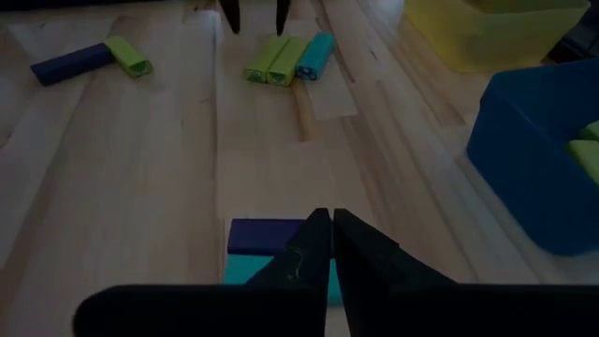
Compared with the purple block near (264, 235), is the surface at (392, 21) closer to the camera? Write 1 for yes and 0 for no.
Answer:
0
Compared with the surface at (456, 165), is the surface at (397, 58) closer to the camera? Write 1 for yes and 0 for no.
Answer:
0
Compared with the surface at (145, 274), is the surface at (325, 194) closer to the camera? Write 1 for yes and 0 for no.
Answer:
0
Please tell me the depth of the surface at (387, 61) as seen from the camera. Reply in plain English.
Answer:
The distance between the lens and the surface at (387, 61) is 35.1 centimeters.
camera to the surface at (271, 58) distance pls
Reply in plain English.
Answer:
Measured from the camera, the surface at (271, 58) is 32.9 centimeters away.
